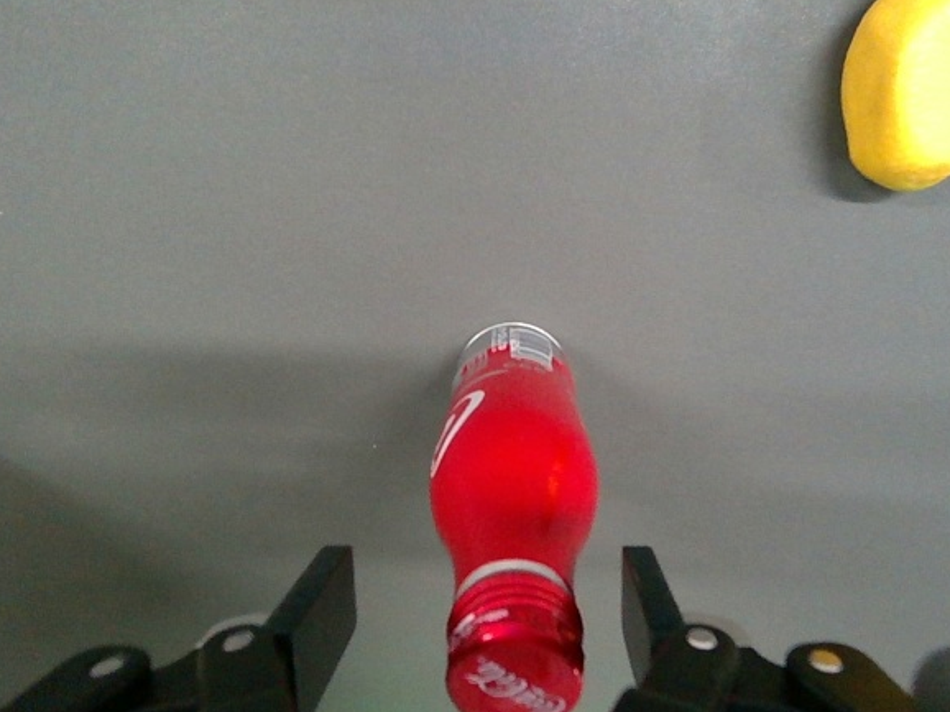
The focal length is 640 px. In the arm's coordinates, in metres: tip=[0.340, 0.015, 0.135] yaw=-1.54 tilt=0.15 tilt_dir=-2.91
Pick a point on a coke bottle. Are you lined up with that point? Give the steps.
Coke bottle: pixel (511, 527)
Going straight down, the gripper lands at: (479, 571)
Gap right in the picture ~ 0.008 m
Gap up in the picture ~ 0.015 m
Picture right, in the arm's axes = (cos(yaw), sin(yaw)) = (cos(-1.54), sin(-1.54)) = (0.031, -1.000)
Picture up, in the arm's axes = (-sin(yaw), cos(yaw)) = (1.000, 0.031)
Move = gap right * picture right + gap up * picture up = 0.008 * (0.031, -1.000) + 0.015 * (1.000, 0.031) = (0.015, -0.008) m
Target = tip + move = (0.340, 0.015) + (0.015, -0.008) = (0.355, 0.007) m
Distance to move = sqrt(0.015**2 + (-0.008)**2) = 0.017 m
Lined up (within 0.02 m)? 0.017 < 0.02, so yes
